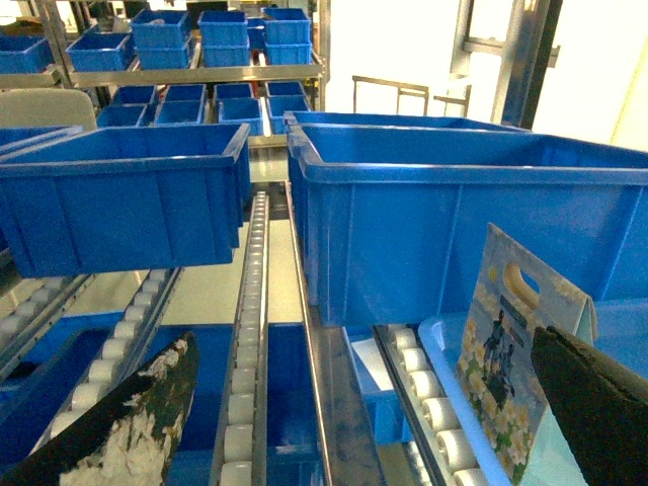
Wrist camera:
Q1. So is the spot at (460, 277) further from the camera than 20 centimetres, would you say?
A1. Yes.

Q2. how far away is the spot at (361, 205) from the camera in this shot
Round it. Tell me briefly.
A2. The spot at (361, 205) sits about 37 centimetres away.

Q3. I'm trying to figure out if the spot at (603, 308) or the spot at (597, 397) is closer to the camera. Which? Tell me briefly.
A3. It looks like the spot at (597, 397) is nearer.

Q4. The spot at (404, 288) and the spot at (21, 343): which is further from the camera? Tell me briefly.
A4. I'd go with the spot at (21, 343).

